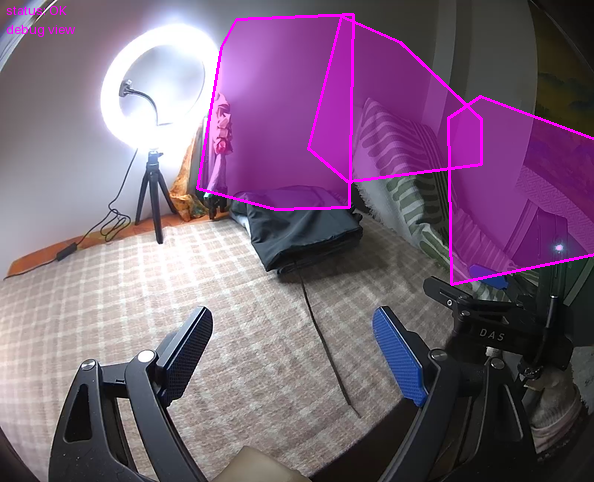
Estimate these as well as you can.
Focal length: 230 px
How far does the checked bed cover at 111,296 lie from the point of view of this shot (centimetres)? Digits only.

28.8

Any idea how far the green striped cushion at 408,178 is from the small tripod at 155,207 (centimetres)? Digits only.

70.9

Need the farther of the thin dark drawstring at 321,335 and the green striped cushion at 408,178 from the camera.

green striped cushion

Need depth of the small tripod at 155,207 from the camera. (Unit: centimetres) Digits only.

41.0

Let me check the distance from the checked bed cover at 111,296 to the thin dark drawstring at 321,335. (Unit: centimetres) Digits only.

35.5

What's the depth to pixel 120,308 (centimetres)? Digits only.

27.7

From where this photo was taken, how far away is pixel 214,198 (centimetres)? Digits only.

50.8

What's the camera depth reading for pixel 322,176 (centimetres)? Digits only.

77.6

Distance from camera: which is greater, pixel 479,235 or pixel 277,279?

pixel 479,235

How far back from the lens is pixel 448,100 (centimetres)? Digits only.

78.2

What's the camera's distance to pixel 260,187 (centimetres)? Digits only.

66.8

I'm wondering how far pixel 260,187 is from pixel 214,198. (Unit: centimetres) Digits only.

19.2

